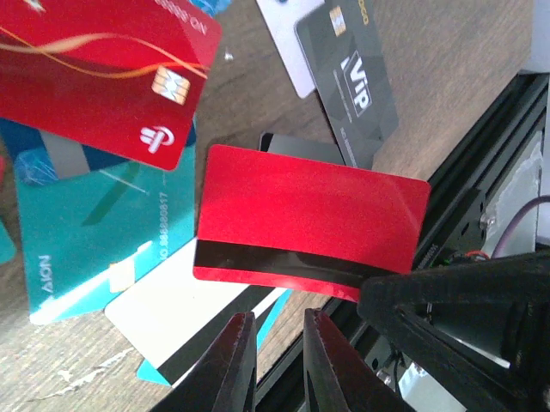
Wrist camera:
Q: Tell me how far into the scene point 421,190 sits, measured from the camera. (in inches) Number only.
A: 5.1
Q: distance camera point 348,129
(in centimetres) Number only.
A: 17.9
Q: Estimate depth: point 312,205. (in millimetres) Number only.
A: 131
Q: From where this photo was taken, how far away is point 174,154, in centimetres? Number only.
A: 11.6
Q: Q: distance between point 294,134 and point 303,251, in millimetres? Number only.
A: 56
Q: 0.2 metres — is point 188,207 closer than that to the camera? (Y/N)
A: Y
